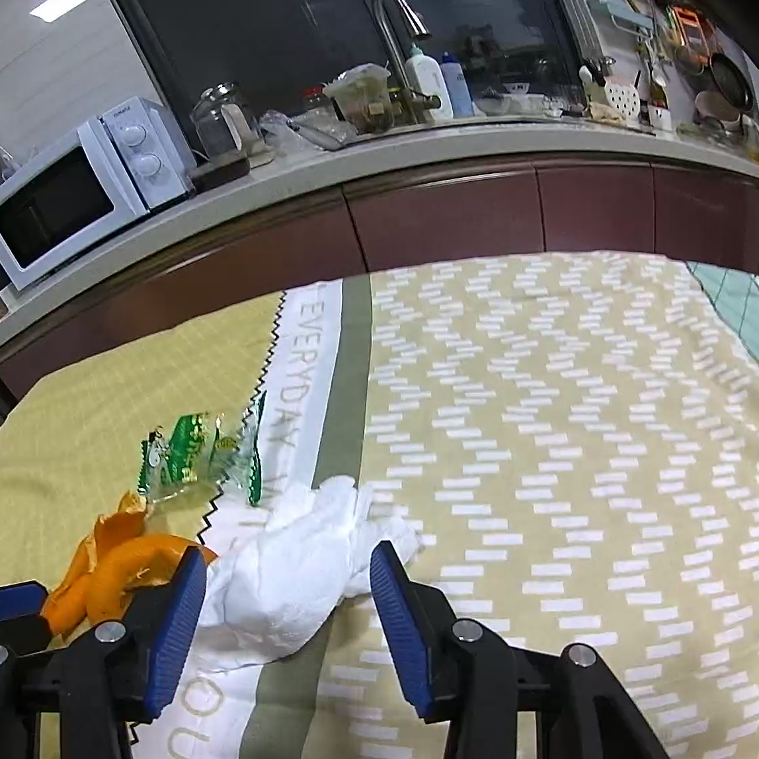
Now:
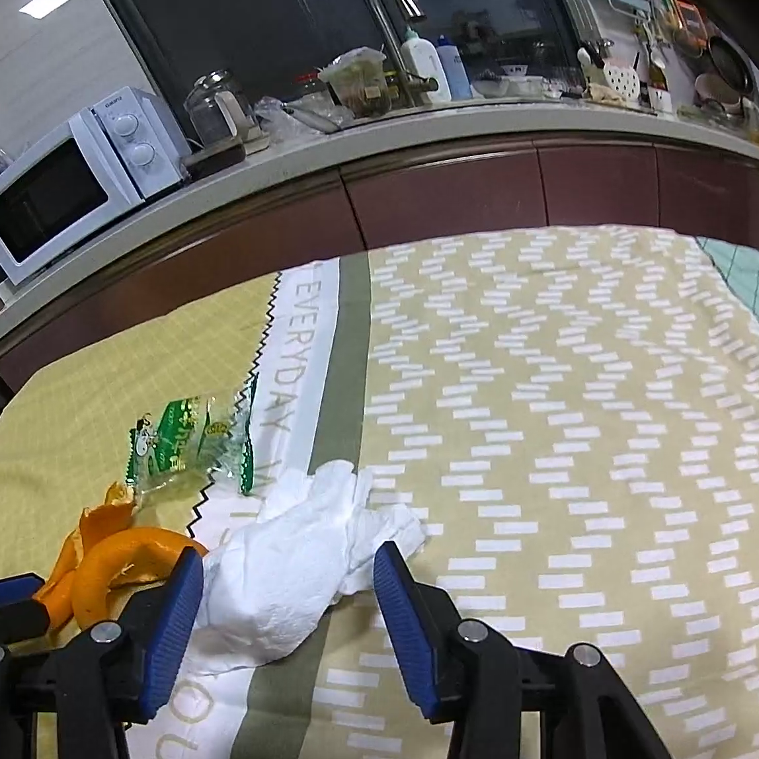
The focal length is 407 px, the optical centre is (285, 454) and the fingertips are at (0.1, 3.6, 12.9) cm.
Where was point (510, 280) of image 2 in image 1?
[504, 306]
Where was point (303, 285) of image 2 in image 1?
[307, 305]
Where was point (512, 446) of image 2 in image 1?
[501, 465]
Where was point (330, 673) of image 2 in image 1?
[333, 669]
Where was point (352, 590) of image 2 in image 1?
[354, 593]
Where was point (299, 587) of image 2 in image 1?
[309, 590]
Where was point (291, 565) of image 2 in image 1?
[302, 570]
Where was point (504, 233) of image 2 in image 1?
[501, 258]
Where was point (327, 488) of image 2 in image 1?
[331, 501]
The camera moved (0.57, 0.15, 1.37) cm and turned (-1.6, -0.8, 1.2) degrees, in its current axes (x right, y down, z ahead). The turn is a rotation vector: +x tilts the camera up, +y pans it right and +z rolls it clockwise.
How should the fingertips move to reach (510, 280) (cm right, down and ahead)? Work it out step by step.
Match in image 1: (504, 306)
Lens distortion: too large to triangulate
Estimated depth: about 20.6 cm
Right of the camera: about 13.8 cm
Down from the camera: about -10.7 cm
From the fingertips = (right, down, depth) - fingertips = (13.8, -10.7, 20.6) - (0.1, 3.6, 12.9) = (13.7, -14.3, 7.7) cm
Would closing now pinch that exact spot? no
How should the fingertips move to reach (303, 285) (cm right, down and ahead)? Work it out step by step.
Match in image 1: (307, 305)
Lens distortion: small
Corrected for the turn = (307, 305) rotated by (1.6, 0.8, -1.2) degrees = (310, 291)
Shift in x = 310 - 303 = 7 px, too small to triangulate
Estimated depth: about 28.1 cm
Right of the camera: about 1.3 cm
Down from the camera: about -12.5 cm
From the fingertips = (right, down, depth) - fingertips = (1.3, -12.5, 28.1) - (0.1, 3.6, 12.9) = (1.2, -16.1, 15.2) cm
Would closing now pinch that exact spot? no
